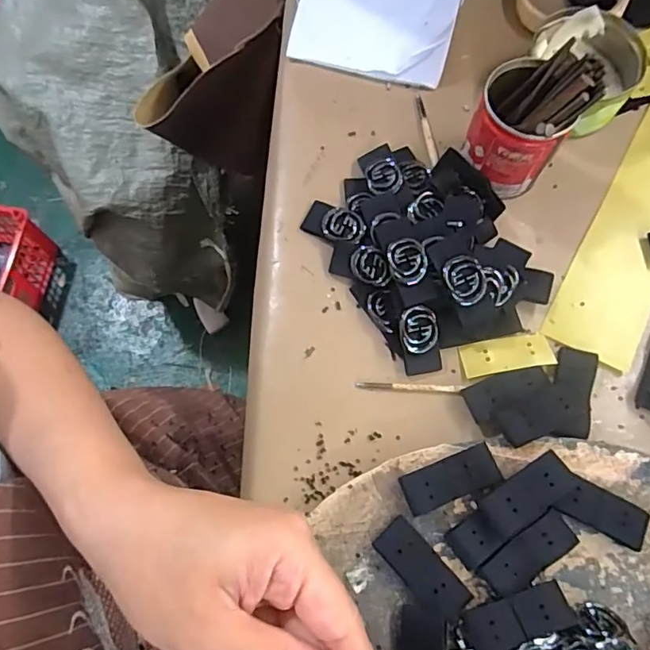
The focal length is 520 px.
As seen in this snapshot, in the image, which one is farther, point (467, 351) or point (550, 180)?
point (550, 180)

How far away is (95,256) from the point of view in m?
1.184

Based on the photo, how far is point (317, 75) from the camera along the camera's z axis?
0.451 m

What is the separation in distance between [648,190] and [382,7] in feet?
0.857

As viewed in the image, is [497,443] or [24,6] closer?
[497,443]

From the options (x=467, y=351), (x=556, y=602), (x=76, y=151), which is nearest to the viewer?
(x=556, y=602)

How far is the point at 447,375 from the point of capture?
362 mm

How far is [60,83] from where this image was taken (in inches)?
32.02

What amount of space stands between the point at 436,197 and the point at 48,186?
1.173 metres

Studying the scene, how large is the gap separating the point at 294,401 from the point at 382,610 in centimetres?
14.1

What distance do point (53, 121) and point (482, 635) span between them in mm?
860

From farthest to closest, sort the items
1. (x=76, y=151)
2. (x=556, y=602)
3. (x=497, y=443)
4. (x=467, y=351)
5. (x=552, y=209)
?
(x=76, y=151)
(x=552, y=209)
(x=467, y=351)
(x=497, y=443)
(x=556, y=602)

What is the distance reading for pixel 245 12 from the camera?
1.777 feet

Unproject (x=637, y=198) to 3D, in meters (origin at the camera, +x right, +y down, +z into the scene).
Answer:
(0.241, -0.095, 0.415)

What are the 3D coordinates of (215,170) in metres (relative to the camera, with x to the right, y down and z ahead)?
(-0.173, -0.238, 0.830)

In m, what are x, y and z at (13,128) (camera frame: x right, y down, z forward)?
(-0.511, -0.316, 0.864)

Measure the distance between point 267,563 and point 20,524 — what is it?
13.0 centimetres

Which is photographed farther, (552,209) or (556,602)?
(552,209)

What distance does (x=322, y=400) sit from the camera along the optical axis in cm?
35.4

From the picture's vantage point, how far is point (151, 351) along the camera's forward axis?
1115 millimetres

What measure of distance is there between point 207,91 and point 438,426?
47.4 cm

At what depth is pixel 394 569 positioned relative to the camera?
0.300 m

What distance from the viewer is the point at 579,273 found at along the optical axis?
15.44 inches
